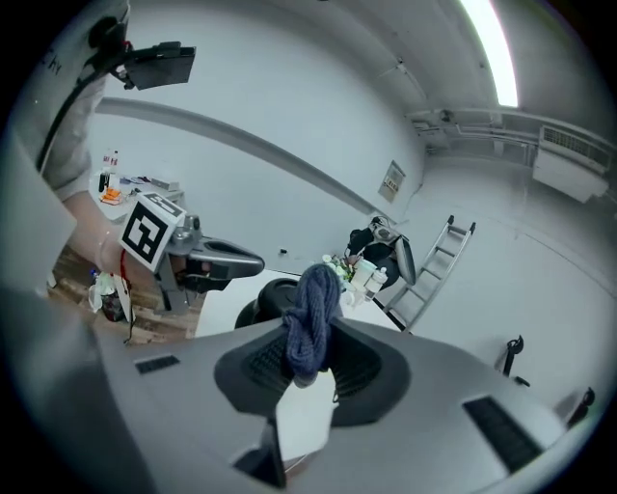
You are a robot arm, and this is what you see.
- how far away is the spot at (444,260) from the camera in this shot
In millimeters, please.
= 1663
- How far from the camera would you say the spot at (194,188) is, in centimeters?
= 119.8
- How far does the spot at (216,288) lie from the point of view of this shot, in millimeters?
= 200
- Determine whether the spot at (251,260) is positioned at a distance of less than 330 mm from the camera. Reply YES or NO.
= YES
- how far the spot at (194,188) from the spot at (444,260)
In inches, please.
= 128.2
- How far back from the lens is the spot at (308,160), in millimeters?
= 1410
